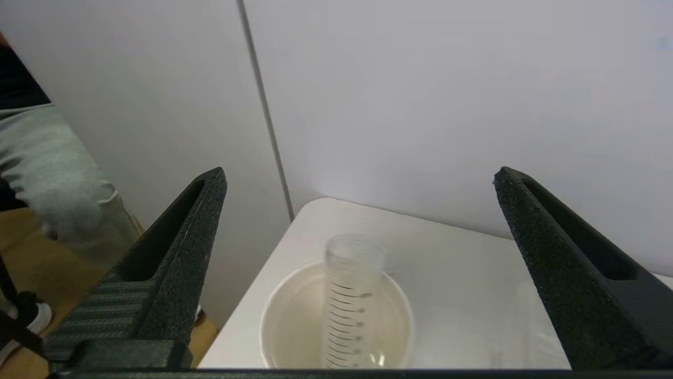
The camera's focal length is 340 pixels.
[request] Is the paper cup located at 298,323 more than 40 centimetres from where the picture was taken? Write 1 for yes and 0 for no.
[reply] 0
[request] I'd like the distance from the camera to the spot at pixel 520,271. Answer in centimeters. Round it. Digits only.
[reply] 30
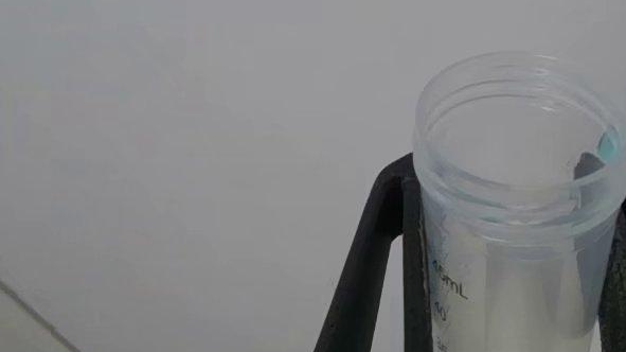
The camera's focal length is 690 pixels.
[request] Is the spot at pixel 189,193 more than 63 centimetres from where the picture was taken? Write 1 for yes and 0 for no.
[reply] 0
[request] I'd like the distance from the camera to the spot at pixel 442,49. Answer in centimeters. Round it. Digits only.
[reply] 30
